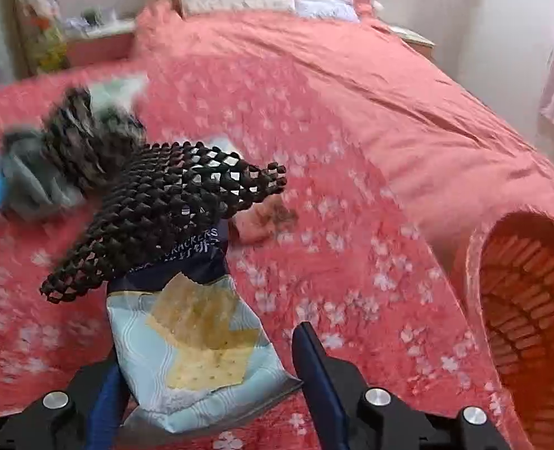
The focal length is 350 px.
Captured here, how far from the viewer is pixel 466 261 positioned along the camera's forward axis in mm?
225

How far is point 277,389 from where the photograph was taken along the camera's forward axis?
9.0 centimetres

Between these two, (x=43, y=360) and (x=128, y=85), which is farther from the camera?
(x=128, y=85)

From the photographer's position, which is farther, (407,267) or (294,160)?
(294,160)

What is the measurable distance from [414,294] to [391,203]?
7.7 centimetres

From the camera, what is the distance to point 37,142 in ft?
0.612

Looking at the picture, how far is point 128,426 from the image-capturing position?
0.242 feet

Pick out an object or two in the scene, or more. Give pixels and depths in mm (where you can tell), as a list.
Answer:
- black foam mesh net (158,212)
- light blue cracker bag (191,346): 92 mm

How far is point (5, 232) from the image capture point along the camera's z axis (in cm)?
17.6

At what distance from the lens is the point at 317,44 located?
4.599 ft

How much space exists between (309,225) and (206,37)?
140.4 centimetres

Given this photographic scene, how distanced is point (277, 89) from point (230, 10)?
1.668 m

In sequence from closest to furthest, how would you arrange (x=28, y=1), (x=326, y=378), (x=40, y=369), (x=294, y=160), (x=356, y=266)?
(x=326, y=378) → (x=40, y=369) → (x=356, y=266) → (x=294, y=160) → (x=28, y=1)

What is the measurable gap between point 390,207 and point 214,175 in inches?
6.21

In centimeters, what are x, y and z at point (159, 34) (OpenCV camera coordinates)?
(-47.7, -84.9, 128.7)

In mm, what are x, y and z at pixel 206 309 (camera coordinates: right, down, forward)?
(-22, 27, 104)

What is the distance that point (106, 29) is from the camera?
1.519 meters

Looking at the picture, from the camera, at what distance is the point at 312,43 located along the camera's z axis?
4.624ft
